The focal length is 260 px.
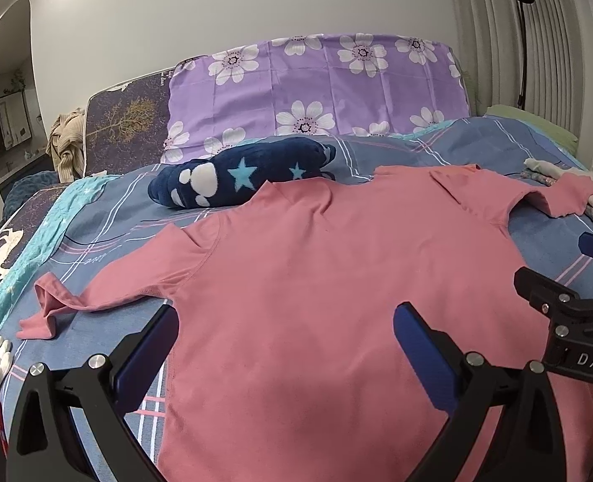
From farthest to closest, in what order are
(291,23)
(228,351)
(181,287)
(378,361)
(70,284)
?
1. (291,23)
2. (70,284)
3. (181,287)
4. (228,351)
5. (378,361)

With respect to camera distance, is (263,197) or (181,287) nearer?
(181,287)

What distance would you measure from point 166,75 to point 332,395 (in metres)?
1.325

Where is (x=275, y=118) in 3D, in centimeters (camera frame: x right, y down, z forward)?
(-8.2, -48.9, 95.4)

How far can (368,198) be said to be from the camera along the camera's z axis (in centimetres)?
37.9

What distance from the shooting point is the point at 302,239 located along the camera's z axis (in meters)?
0.309

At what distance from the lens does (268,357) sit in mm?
187

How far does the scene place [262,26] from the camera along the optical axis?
0.893 metres

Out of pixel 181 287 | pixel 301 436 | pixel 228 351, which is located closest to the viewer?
pixel 301 436

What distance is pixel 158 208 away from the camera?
50.4 cm

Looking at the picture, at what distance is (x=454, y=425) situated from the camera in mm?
41

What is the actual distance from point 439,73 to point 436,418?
53.94 inches

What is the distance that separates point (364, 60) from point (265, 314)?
1163mm

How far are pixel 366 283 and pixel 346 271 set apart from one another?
1.03 inches

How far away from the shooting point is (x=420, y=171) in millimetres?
422

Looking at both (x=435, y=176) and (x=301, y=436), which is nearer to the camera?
(x=301, y=436)

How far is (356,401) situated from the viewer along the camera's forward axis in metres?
0.148

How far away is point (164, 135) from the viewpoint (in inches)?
37.09

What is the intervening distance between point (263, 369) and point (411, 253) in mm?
194

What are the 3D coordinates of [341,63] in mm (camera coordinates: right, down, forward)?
(202, -768, 924)

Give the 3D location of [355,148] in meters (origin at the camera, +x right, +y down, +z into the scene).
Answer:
(0.164, -0.253, 0.669)

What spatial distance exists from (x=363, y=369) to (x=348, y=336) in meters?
0.034

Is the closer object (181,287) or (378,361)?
(378,361)
